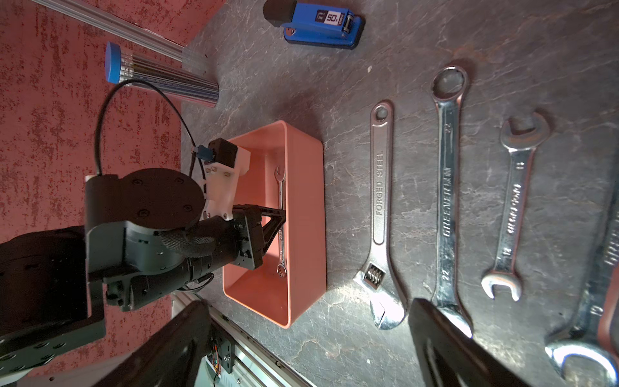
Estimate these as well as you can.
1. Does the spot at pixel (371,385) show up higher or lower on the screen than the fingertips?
lower
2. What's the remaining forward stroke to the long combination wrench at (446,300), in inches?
3.5 inches
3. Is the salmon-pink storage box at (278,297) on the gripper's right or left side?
left
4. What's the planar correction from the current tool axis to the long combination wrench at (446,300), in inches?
5.5 inches to the right, 4.0 inches down
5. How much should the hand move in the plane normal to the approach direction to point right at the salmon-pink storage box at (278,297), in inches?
1.7 inches to the left, 7.6 inches down
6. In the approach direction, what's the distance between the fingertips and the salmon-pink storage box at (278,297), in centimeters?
16.3 centimeters
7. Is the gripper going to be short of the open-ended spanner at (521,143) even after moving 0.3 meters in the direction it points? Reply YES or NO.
NO
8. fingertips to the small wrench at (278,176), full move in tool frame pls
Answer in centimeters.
5.2 centimeters to the left, 6.6 centimeters down, 29.8 centimeters forward
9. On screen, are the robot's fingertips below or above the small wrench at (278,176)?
below
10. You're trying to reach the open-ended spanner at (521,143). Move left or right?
right
